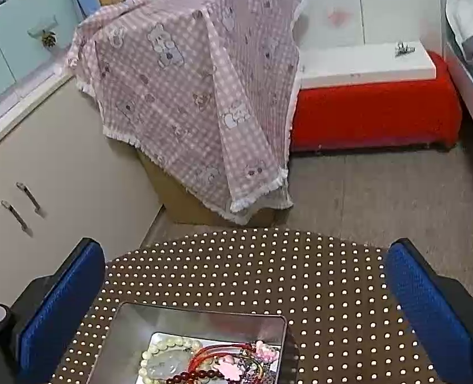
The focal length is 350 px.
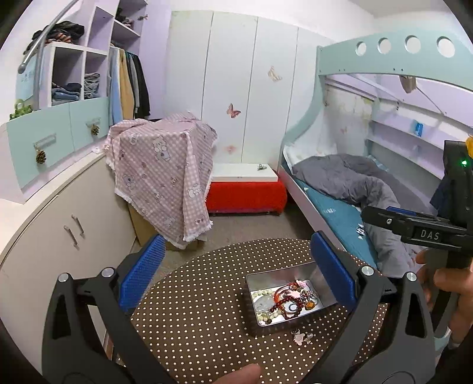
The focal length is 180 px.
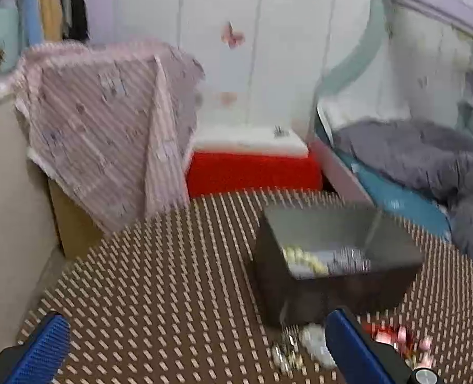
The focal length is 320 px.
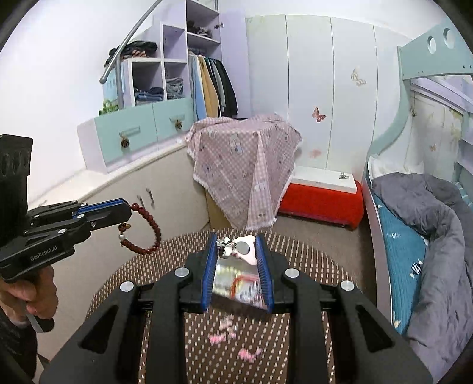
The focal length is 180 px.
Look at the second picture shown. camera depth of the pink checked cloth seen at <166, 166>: 35.4 inches.
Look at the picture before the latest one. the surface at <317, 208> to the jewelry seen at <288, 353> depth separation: 3.2 inches.
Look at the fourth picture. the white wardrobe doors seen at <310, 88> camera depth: 50.4 inches.
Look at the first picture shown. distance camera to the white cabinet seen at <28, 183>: 32.8 inches.
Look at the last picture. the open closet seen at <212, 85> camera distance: 47.7 inches.
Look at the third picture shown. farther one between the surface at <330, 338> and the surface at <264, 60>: The surface at <264, 60>.
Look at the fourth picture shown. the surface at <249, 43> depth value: 49.7 inches.
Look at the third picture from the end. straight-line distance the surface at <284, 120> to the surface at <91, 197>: 63.3 inches.
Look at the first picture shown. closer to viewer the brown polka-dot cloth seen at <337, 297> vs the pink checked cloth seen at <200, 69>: The brown polka-dot cloth.
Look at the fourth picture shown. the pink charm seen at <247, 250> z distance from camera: 5.0 inches.
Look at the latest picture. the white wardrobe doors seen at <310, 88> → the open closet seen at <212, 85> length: 31.9 inches.
